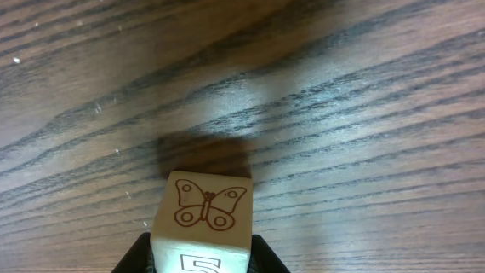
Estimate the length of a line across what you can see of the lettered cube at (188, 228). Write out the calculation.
Physical size ≈ 3.0 cm
Endpoints: (154, 225), (250, 236)
Size in the image = sqrt((250 - 154)^2 + (236 - 225)^2) = 97 px
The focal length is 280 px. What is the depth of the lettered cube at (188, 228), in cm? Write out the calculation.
Depth = focal length * physical size / size in the image = 280 * 3.0 / 97 = 8.7 cm
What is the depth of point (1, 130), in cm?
10.4
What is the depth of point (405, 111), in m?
0.08
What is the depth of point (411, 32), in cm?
6.5
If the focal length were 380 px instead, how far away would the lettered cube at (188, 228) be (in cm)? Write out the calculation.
Depth = focal length * physical size / size in the image = 380 * 3.0 / 97 = 11.8 cm
